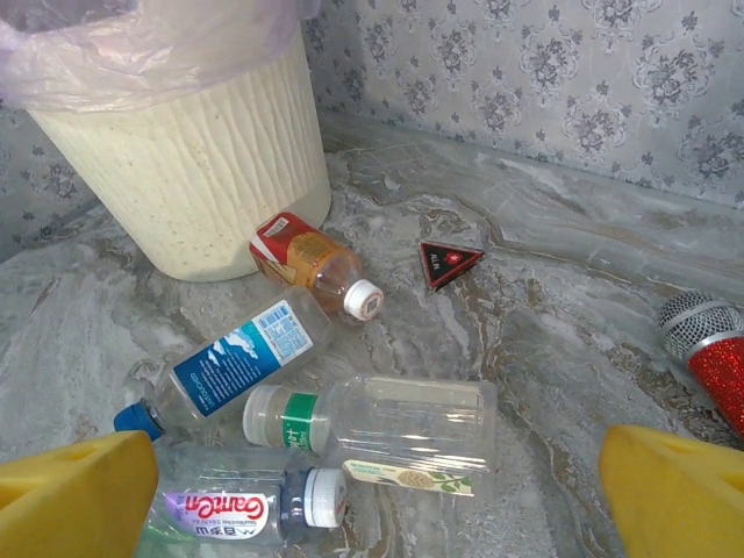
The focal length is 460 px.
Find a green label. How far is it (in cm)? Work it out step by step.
Position in the image: (298, 413)
Edges: (295, 446), (301, 393)
Span in pixels = sqrt((301 - 295)^2 + (446 - 393)^2) = 53 px
Actual span: about 3.3 cm
Distance from the camera = focal length * actual span / span in pixels = 460 * 3.3 / 53 = 28.6 cm
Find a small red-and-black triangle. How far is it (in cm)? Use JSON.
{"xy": [445, 262], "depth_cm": 41.8}
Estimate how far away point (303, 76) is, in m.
0.41
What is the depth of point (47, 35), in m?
0.28
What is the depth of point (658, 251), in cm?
39.7
